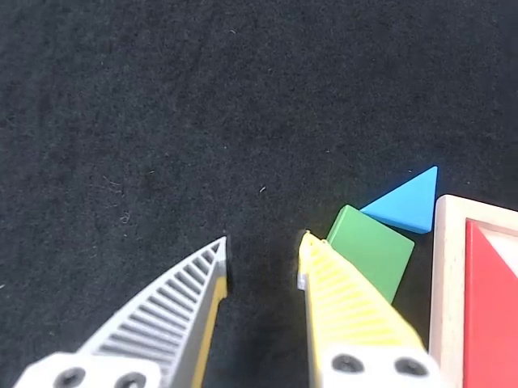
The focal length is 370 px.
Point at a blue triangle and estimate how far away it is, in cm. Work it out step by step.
Position in the image: (407, 208)
Edges: (398, 187), (425, 233)
Size in pixels = sqrt((425 - 398)**2 + (233 - 187)**2) = 53 px
Real size ~ 2.4 cm
Distance = focal length * real size / size in pixels = 370 * 2.4 / 53 = 16.8 cm
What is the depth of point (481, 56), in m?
0.214
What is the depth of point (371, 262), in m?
0.157
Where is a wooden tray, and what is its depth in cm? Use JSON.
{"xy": [447, 284], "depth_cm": 16.1}
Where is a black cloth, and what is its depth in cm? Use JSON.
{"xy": [162, 97], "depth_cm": 18.2}
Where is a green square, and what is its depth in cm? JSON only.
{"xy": [372, 253], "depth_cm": 15.9}
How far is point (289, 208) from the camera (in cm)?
17.1
